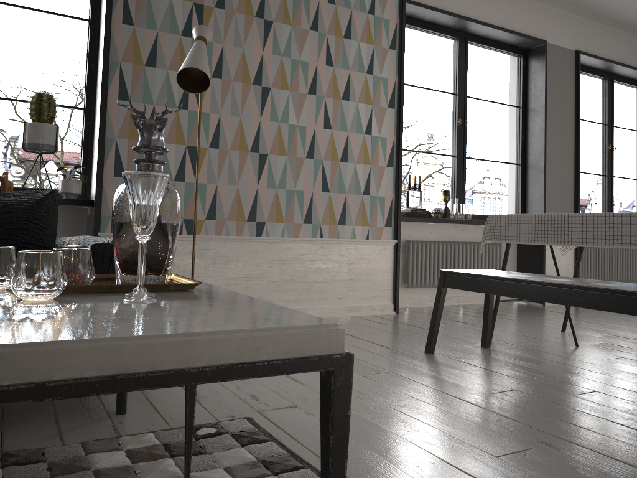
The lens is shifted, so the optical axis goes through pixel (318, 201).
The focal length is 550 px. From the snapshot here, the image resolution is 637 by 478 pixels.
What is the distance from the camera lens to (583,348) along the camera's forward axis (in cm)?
329

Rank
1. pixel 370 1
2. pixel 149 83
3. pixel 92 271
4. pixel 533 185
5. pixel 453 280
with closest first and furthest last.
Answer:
pixel 92 271, pixel 453 280, pixel 149 83, pixel 370 1, pixel 533 185

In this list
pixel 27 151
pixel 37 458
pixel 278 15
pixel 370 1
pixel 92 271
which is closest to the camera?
pixel 92 271

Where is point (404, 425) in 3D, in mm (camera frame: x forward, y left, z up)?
(1858, -291, -756)

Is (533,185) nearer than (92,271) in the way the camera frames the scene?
No

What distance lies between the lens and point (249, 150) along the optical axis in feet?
12.8

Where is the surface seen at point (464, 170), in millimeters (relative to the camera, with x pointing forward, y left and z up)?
(5194, -1383, 288)

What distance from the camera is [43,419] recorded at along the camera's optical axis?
1.80 metres

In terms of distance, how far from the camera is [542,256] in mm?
5363

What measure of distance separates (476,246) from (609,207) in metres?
2.15

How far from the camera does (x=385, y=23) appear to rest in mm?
4549

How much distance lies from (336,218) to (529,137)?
2527 millimetres

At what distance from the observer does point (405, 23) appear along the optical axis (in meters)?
4.90

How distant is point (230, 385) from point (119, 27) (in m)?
2.42

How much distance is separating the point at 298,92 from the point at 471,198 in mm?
45087

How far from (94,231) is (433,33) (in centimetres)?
345

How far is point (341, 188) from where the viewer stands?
14.1 ft

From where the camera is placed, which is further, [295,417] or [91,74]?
[91,74]

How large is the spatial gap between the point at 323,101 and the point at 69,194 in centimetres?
193

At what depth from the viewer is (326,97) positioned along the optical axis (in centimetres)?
424

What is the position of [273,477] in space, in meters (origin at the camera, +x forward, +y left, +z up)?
(1.39, 0.11, -0.70)

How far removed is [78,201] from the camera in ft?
11.0

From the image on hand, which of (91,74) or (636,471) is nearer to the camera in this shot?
(636,471)
